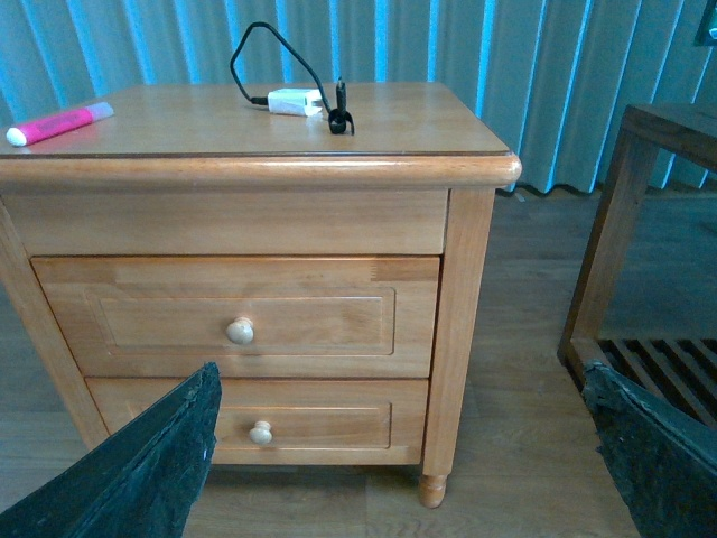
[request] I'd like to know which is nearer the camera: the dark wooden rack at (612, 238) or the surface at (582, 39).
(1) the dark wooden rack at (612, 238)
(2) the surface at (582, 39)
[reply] (1) the dark wooden rack at (612, 238)
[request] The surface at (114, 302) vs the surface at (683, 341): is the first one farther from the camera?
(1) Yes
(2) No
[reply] (2) No
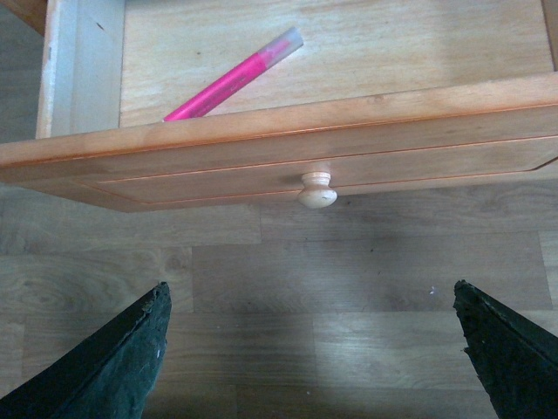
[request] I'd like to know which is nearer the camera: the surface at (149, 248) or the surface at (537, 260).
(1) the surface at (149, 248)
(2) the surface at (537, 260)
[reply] (2) the surface at (537, 260)
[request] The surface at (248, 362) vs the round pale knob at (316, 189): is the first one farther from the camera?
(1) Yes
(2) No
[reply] (1) Yes
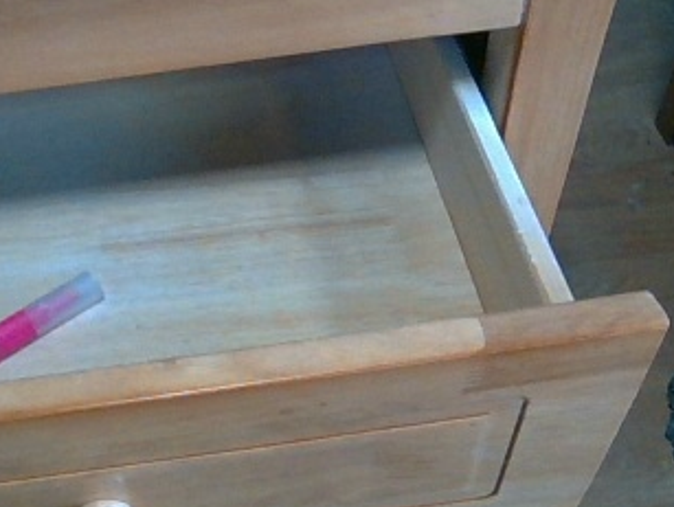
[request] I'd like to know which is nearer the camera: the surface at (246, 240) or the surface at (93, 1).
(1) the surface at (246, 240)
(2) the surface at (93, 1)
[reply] (2) the surface at (93, 1)
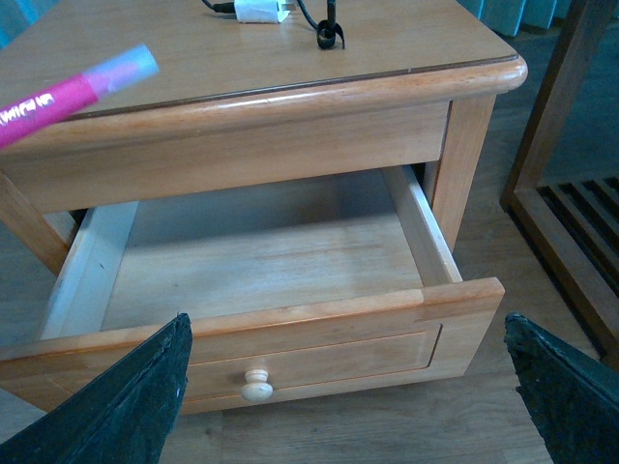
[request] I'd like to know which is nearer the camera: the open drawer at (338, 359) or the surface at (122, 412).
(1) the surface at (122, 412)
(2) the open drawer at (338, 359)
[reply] (1) the surface at (122, 412)
